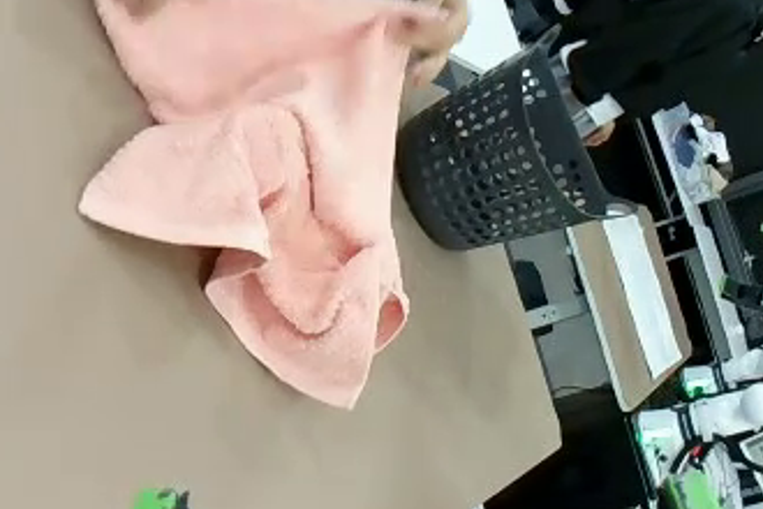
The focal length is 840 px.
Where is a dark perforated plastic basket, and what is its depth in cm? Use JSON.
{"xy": [493, 165], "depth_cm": 99.2}
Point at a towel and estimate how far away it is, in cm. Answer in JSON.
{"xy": [269, 77], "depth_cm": 71.6}
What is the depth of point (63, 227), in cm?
55.4
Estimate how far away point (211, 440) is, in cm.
62.3
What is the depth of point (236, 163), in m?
0.631
